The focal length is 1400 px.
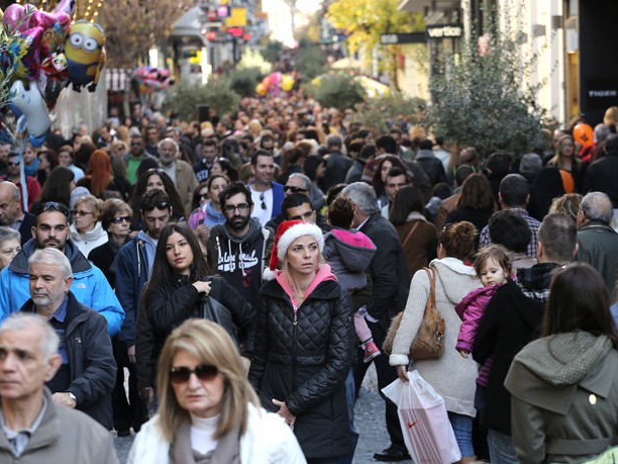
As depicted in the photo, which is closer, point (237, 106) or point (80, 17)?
point (80, 17)

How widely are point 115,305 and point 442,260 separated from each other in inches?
73.1

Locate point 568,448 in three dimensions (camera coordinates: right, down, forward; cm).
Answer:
(100, 83, 540)

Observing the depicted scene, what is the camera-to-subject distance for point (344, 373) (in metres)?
6.85

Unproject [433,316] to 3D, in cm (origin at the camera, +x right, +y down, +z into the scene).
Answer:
(70, 47, 783)

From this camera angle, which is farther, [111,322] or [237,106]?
[237,106]

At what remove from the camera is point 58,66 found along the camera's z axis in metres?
14.7

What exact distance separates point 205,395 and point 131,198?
8255 mm

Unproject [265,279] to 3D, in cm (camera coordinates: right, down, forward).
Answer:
(-27, 29, 848)

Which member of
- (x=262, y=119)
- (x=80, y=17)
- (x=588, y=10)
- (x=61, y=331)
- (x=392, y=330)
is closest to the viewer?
(x=61, y=331)

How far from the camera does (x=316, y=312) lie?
6914 mm

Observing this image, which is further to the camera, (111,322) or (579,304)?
(111,322)

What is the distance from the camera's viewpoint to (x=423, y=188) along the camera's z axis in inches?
627

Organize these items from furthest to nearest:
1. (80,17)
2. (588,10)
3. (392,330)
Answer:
(588,10) → (80,17) → (392,330)

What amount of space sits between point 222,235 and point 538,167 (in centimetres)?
633

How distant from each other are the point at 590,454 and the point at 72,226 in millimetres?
6119

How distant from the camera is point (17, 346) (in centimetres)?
446

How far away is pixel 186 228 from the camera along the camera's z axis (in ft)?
24.7

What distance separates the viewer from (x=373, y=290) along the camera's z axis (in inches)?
362

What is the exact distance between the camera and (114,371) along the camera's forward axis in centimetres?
656

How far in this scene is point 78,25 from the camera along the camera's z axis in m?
15.8

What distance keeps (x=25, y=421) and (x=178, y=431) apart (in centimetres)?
50

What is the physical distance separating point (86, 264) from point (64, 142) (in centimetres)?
1496
